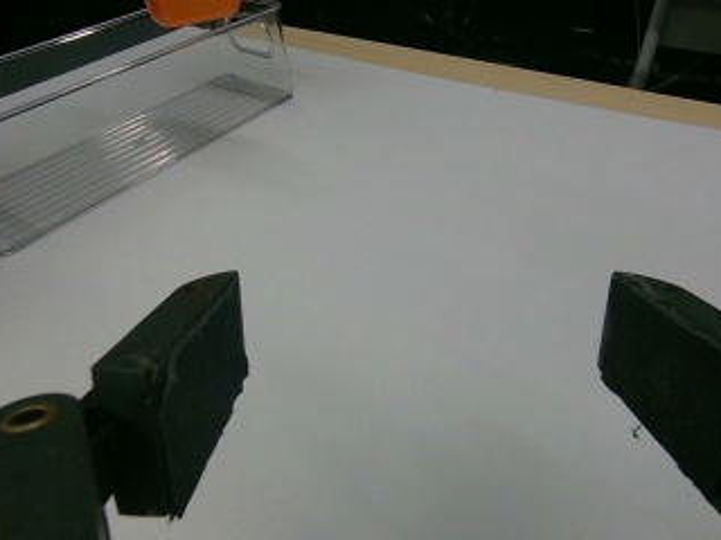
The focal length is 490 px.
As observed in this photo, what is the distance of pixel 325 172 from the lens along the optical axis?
1.083 feet

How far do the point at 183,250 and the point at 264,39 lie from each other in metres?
0.211

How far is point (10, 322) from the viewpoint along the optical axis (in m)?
0.255

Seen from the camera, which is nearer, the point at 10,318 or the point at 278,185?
the point at 10,318

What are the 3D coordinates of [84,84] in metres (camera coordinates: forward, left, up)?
(0.292, 0.161, 0.109)

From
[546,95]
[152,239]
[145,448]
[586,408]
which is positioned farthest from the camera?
[546,95]

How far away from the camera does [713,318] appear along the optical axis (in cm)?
7.4

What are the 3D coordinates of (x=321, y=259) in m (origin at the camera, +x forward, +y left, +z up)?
(0.267, 0.021, 0.005)

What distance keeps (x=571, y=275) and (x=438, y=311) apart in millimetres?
71

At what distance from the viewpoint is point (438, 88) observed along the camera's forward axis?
16.10 inches

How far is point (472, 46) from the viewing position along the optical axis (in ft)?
6.158

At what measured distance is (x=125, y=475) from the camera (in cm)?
6.7

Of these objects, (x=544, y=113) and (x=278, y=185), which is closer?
(x=278, y=185)

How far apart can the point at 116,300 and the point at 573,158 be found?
11.26 inches

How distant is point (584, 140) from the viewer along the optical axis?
0.330m

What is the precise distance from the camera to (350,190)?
0.313 metres

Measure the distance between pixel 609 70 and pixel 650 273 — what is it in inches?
70.53
